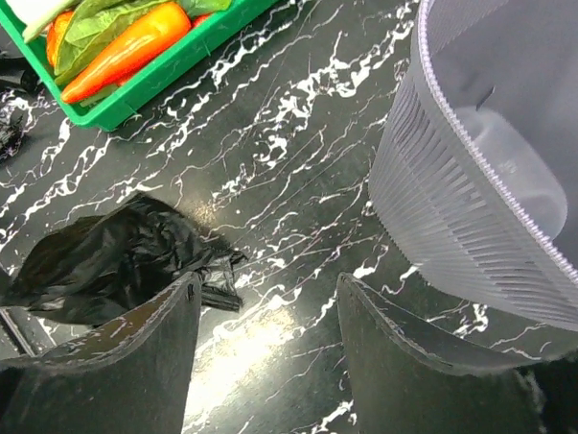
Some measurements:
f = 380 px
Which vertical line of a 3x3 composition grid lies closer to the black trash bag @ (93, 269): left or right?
left
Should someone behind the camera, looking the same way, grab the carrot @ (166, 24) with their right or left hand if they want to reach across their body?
right
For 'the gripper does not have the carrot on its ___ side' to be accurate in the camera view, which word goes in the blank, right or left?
right
